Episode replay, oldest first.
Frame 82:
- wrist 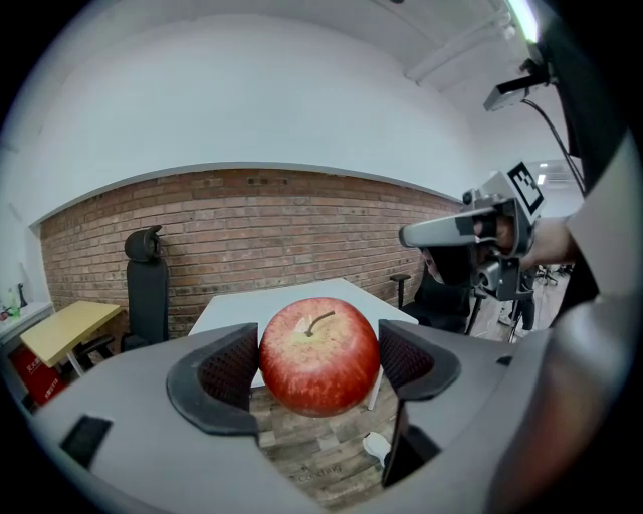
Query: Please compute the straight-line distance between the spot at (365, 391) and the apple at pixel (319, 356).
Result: Straight line: 1.4 in.
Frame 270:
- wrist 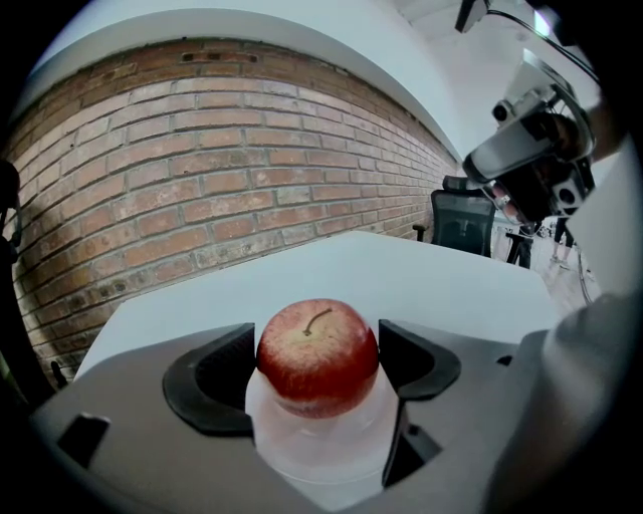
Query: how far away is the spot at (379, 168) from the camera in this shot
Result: I'd say 24.6 in.
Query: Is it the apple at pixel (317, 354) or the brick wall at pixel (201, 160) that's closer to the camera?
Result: Going with the apple.
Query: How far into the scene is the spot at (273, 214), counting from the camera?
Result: Approximately 16.0 in.
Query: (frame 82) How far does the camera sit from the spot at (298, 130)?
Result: Close to 26.0 in.
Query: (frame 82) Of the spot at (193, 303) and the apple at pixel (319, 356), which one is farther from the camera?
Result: The spot at (193, 303), by depth.
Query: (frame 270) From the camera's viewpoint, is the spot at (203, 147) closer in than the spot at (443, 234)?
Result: Yes
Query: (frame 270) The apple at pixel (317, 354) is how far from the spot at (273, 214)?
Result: About 15.5 in, straight-line.
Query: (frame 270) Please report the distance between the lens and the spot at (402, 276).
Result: Roughly 10.2 in from the viewpoint.
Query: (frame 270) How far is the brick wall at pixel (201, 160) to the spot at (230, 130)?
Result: Roughly 4.2 in.
